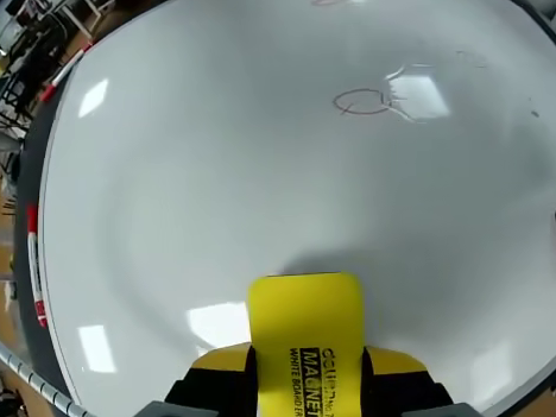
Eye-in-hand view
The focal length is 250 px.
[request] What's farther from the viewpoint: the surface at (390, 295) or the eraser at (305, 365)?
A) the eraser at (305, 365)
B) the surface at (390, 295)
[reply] B)
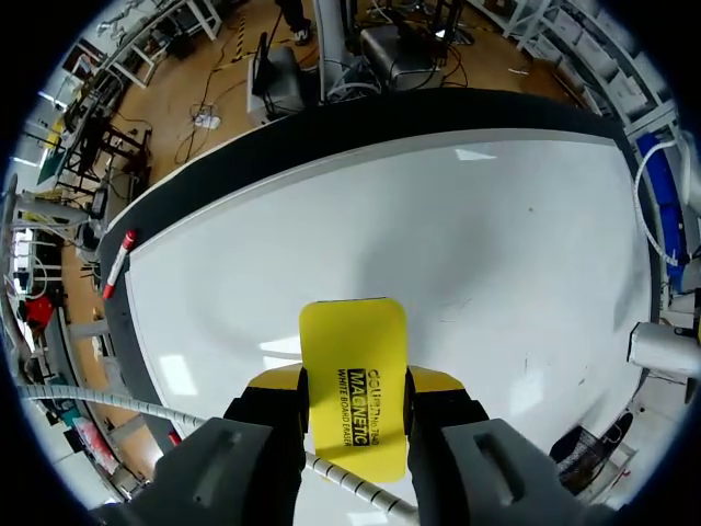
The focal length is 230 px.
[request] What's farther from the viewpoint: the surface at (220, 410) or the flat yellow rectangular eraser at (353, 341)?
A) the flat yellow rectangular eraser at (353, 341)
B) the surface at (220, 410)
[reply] B)
